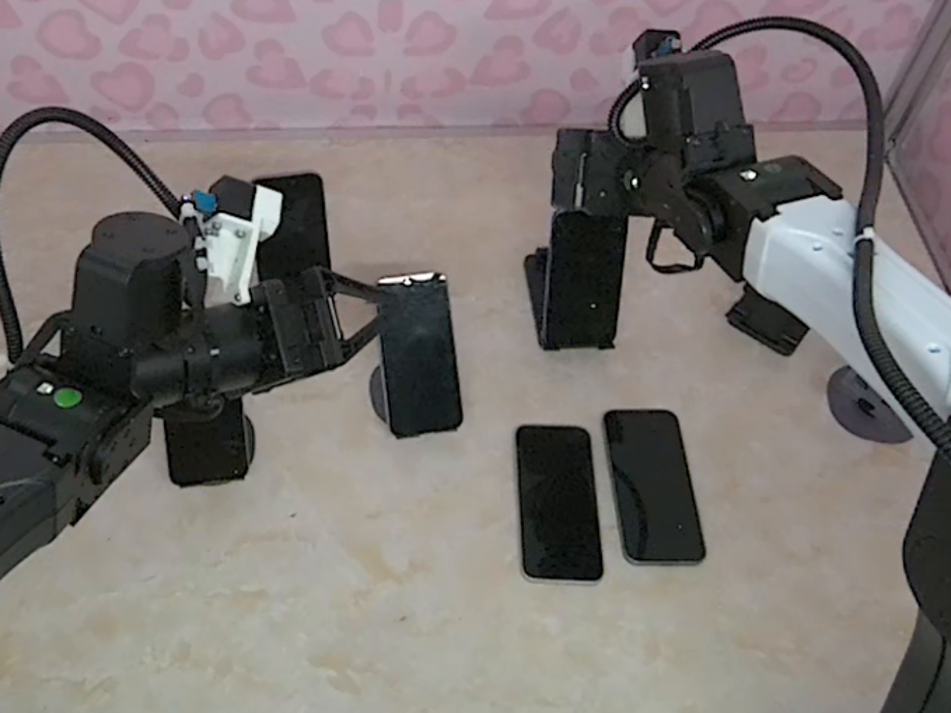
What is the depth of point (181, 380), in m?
0.657
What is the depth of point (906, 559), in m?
0.547
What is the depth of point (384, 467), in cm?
96.2
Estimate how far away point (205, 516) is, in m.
0.933
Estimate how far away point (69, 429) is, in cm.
57.4
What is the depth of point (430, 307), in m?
0.958
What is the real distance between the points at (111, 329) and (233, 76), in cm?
63.4
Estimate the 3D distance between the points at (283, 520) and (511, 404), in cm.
24.6
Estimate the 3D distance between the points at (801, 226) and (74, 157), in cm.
84.4
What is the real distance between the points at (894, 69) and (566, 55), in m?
0.383
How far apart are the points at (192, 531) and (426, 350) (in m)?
0.263
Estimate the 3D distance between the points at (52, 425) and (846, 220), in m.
0.477
